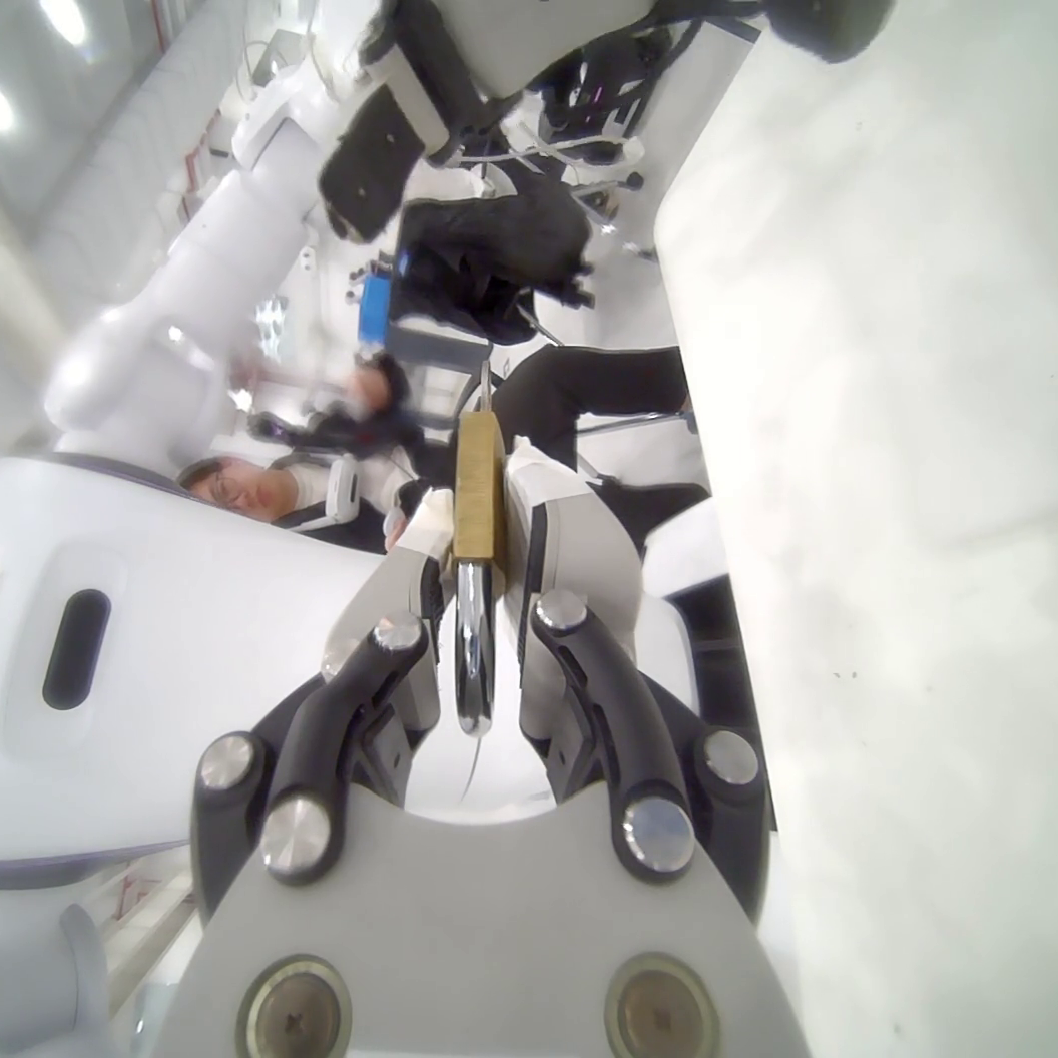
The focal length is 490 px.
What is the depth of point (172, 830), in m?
0.29
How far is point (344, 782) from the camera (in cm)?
6.3
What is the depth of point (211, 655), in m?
0.31
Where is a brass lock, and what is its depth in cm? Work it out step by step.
Location: (477, 473)
Endpoints: (479, 409), (479, 735)
Size in pixels = 735 - 409 = 326 px
True size ≈ 7.4 cm
Distance from the camera = focal length · true size / size in pixels = 490 · 7.4 / 326 = 11.1 cm
